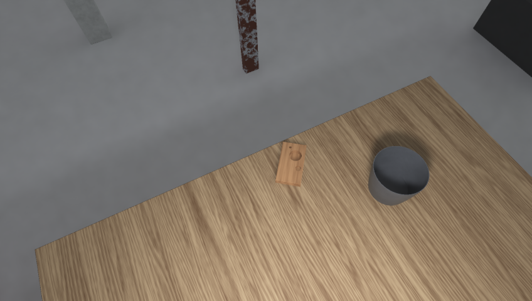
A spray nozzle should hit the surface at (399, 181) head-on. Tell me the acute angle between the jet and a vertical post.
~0 degrees
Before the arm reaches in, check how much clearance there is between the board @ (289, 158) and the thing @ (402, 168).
~15.8 centimeters
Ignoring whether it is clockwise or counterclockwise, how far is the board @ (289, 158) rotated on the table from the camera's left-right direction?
~79 degrees
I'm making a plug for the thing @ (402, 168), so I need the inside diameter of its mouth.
~11.8 centimeters
